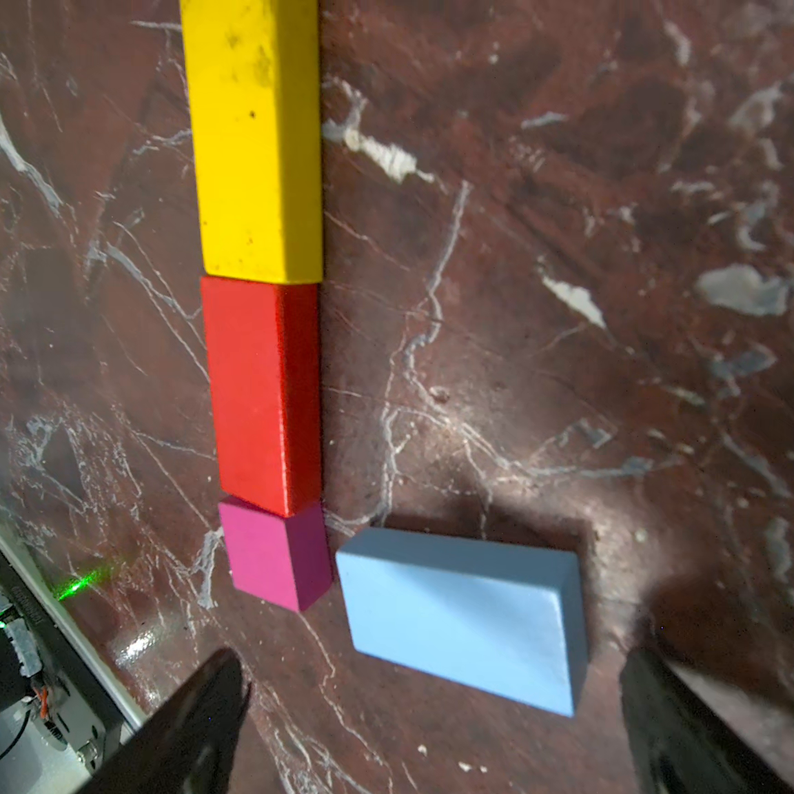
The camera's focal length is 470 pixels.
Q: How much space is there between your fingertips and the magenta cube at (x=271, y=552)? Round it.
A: 6 centimetres, roughly.
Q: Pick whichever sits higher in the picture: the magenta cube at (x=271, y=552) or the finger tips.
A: The magenta cube at (x=271, y=552) is higher in the picture.
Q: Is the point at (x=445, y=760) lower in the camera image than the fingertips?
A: Yes.
